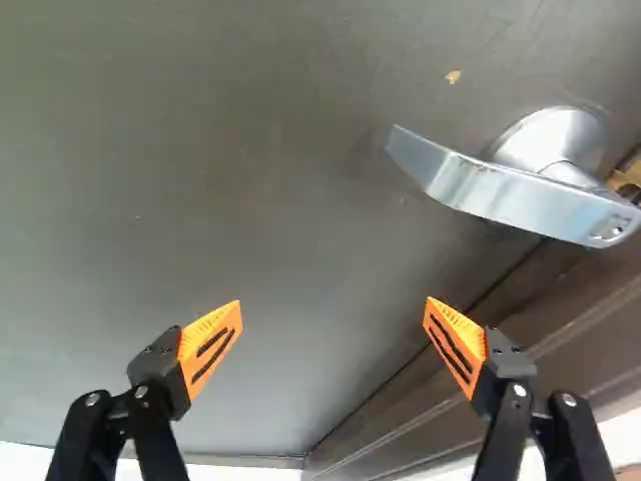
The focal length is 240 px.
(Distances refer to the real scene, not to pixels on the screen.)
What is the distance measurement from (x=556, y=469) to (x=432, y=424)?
256mm

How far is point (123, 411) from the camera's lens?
0.098m

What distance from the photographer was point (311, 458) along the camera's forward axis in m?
0.662

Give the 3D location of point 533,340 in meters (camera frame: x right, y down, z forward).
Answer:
(0.177, 0.078, 0.204)

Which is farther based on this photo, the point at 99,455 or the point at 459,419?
the point at 459,419

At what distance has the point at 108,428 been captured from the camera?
0.320ft

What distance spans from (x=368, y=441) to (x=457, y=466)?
0.196 metres

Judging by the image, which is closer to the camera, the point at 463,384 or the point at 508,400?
the point at 508,400

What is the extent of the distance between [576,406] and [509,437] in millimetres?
36

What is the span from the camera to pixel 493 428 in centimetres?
9.0

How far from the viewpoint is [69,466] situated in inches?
2.94

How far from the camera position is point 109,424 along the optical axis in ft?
0.321

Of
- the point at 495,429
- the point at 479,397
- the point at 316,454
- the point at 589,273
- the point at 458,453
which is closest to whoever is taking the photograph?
the point at 495,429

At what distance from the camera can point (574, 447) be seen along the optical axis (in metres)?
0.080

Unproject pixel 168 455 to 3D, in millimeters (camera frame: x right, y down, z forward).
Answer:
(-56, 71, 81)

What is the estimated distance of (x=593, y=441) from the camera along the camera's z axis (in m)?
0.082

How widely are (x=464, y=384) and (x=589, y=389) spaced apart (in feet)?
0.408
